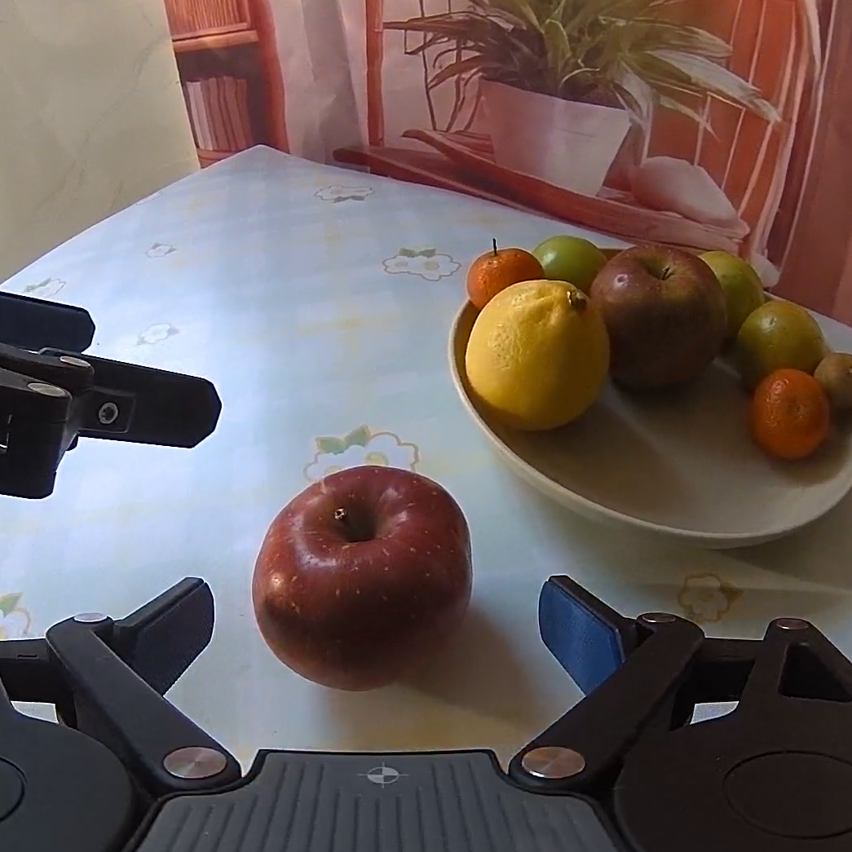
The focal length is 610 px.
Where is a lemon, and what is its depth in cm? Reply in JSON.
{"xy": [536, 345], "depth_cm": 20.6}
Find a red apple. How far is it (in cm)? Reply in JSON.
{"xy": [364, 565], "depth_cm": 14.8}
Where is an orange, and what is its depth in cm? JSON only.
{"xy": [791, 407], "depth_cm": 20.6}
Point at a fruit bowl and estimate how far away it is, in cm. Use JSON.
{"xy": [673, 462], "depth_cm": 22.8}
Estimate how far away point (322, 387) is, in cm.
28.6
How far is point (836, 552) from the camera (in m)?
0.19
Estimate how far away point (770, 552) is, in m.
0.20
